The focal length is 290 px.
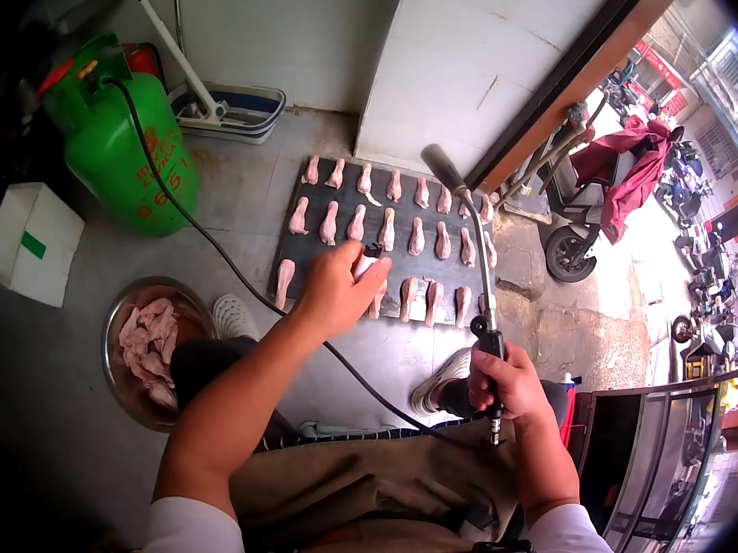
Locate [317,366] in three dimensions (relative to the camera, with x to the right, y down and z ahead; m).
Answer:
(-0.133, 0.235, 0.708)

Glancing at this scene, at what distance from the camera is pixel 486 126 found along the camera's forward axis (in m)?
0.738

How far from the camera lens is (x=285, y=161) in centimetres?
92.9

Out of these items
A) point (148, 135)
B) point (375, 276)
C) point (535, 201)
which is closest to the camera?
point (375, 276)

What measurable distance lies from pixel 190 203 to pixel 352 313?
0.770m

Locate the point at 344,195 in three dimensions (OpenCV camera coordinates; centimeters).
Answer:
(-8.0, -25.8, 88.4)

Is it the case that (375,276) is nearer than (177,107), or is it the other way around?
(375,276)

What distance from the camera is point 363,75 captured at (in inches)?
36.63

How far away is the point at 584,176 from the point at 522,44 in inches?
55.11

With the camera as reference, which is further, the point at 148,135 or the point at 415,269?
the point at 415,269

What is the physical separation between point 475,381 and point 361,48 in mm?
1195

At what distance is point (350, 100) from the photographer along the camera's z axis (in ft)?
3.237

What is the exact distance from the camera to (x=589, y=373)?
5.386 ft

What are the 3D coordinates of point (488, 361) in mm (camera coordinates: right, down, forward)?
(132, 95, 287)

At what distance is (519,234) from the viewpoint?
116.2 cm

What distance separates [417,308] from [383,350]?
0.530 feet

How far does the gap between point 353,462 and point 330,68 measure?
1.247 meters

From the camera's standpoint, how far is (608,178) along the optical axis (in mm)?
1145

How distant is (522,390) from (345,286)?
22.8 centimetres

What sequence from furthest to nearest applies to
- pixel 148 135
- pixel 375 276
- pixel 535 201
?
1. pixel 535 201
2. pixel 148 135
3. pixel 375 276

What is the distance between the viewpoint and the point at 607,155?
3.662ft

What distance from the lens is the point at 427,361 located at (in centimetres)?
83.4
